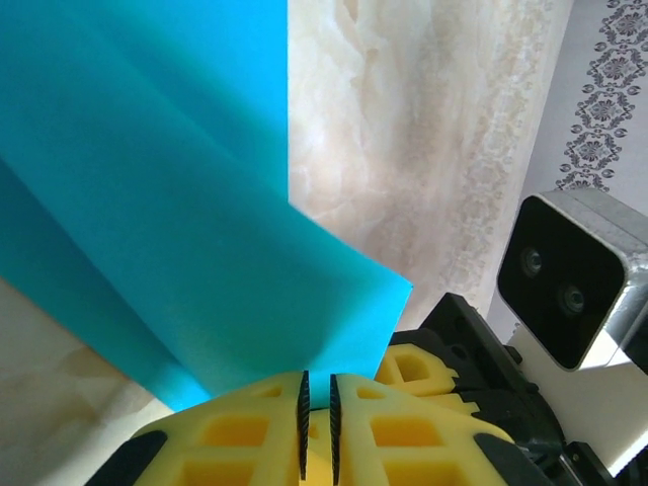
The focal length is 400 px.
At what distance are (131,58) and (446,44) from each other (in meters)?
0.168

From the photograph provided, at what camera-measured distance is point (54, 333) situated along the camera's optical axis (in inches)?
2.75

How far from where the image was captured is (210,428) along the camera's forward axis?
0.229 ft

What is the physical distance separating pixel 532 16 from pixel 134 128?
15.23 inches

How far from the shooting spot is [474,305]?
1.523 feet

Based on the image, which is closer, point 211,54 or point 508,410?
point 211,54

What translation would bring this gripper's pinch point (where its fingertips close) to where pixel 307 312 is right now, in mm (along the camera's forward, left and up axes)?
(-2, 3, 19)

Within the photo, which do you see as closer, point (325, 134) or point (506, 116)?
point (325, 134)

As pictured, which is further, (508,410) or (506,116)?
(506,116)

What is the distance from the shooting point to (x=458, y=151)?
0.825 feet

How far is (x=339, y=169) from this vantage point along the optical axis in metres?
0.137

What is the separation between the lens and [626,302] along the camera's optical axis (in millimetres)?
96

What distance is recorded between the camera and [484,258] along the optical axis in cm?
44.0

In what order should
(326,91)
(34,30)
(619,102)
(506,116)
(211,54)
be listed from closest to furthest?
(34,30)
(211,54)
(326,91)
(506,116)
(619,102)

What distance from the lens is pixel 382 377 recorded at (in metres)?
0.129

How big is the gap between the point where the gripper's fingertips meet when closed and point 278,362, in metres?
0.012

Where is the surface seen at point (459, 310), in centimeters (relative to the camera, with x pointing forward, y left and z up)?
(16.2, -5.8, -2.6)

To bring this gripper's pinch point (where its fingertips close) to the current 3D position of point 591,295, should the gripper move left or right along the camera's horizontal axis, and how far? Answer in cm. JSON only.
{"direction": "right", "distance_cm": 7.0}

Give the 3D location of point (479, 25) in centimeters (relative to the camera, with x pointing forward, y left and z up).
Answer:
(22.4, -9.2, 12.6)

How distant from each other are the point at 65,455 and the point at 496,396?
0.391 feet

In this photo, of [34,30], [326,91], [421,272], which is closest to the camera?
[34,30]

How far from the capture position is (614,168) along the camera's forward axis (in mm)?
569

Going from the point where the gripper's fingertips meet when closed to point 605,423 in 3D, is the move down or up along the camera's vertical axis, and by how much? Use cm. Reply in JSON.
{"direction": "down", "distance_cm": 2.1}

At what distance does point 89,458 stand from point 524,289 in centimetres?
12.2

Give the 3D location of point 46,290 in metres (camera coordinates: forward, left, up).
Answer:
(0.067, 0.046, -0.007)

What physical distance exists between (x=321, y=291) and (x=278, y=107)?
0.047 metres

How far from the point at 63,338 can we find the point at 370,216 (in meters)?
0.121
